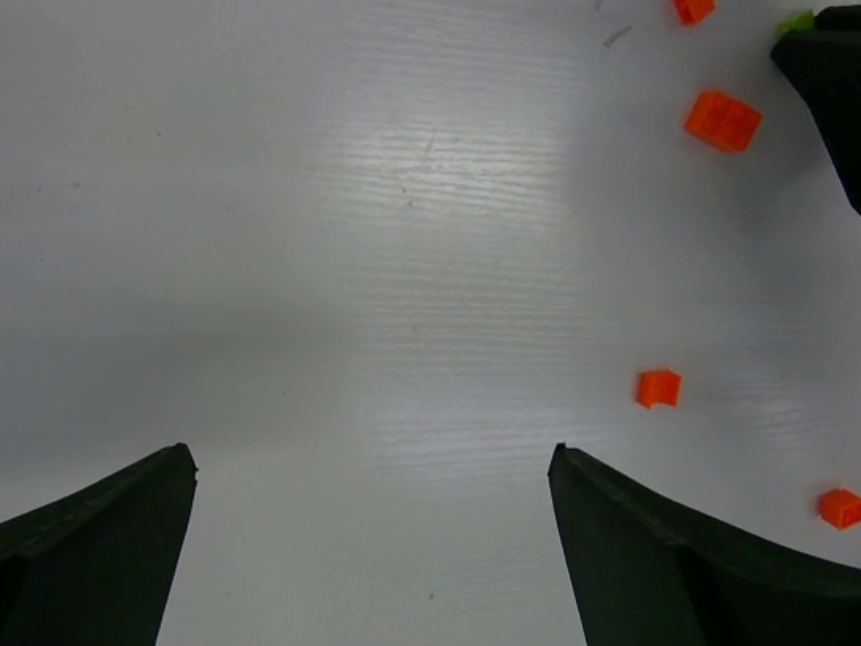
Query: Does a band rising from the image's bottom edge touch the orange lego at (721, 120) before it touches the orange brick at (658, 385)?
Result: no
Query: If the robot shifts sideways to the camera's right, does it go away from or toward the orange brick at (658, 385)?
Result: toward
